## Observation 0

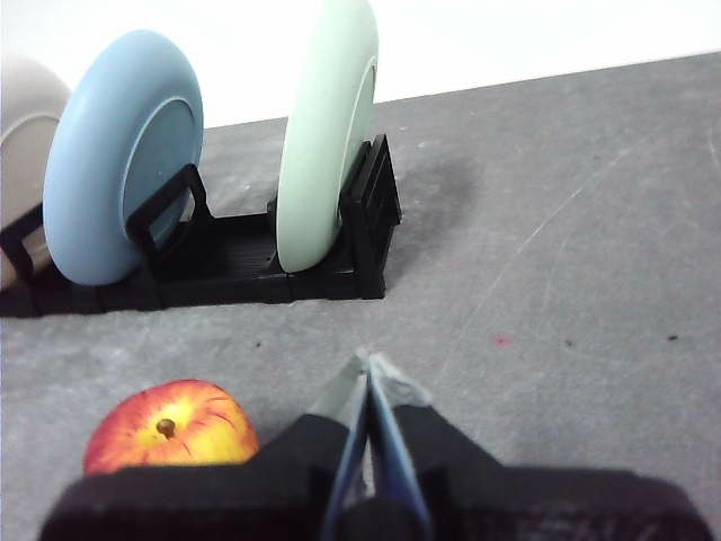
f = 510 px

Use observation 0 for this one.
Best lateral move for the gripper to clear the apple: right.
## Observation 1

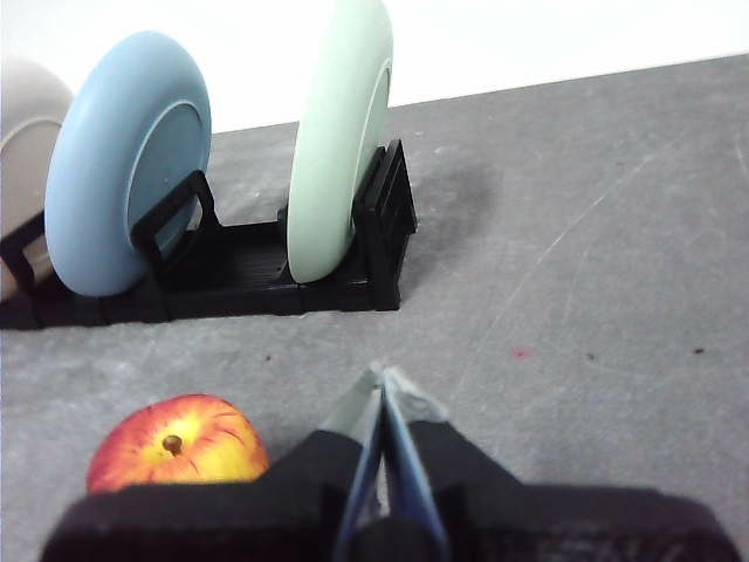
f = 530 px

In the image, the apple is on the left.
